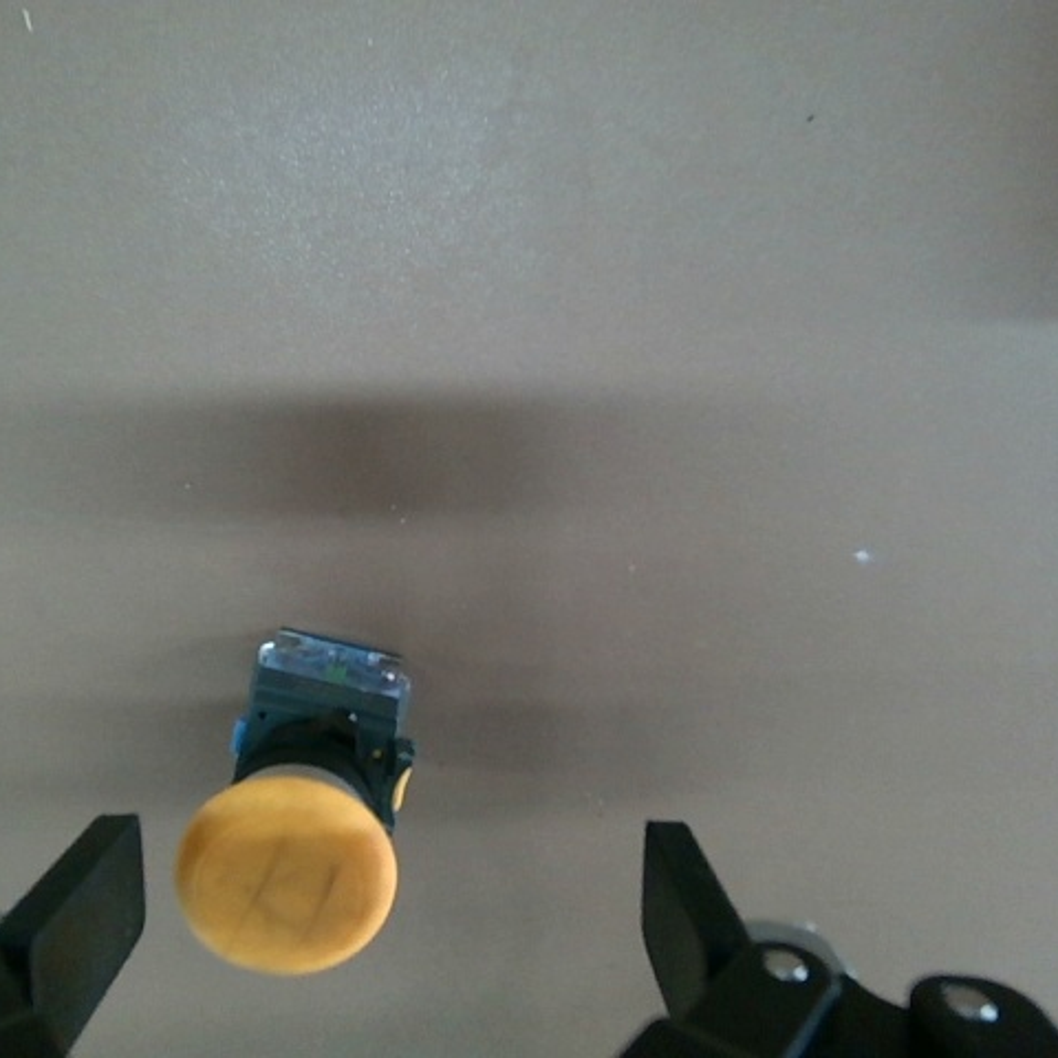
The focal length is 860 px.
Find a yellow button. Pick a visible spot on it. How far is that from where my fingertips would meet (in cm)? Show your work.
Where the fingertips would meet: pixel (401, 843), depth ≈ 16.4 cm
Yellow button: pixel (287, 869), depth ≈ 14.3 cm
Forward = object depth - fingertip depth = 14.3 - 16.4 = -2.1 cm
Right of the fingertips ≈ -1.8 cm
Down from the fingertips ≈ -0.3 cm
Straight-line distance = sqrt(forward^2 + right^2 + down^2) = sqrt((-2.1)^2 + (-1.8)^2 + (-0.3)^2) = 2.8 cm
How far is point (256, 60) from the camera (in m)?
0.185
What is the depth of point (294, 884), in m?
0.144
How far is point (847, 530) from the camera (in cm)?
21.8
